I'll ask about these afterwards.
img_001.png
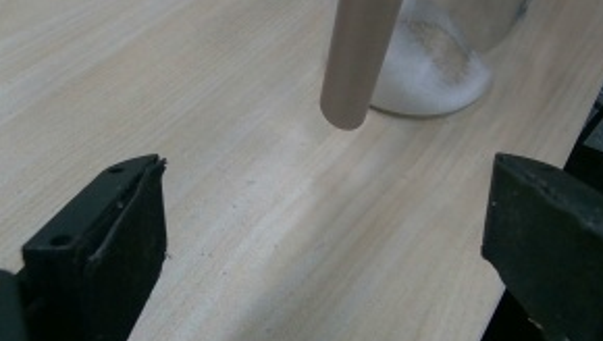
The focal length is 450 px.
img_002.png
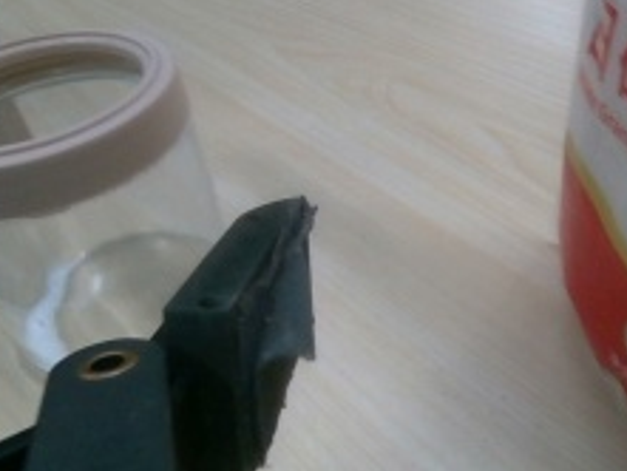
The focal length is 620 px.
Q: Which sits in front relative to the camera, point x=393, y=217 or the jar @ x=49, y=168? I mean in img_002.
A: the jar @ x=49, y=168
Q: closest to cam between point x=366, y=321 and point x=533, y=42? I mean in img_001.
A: point x=366, y=321
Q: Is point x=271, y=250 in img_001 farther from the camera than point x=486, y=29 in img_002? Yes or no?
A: no
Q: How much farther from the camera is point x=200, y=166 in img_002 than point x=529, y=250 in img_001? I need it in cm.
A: 12.9 cm
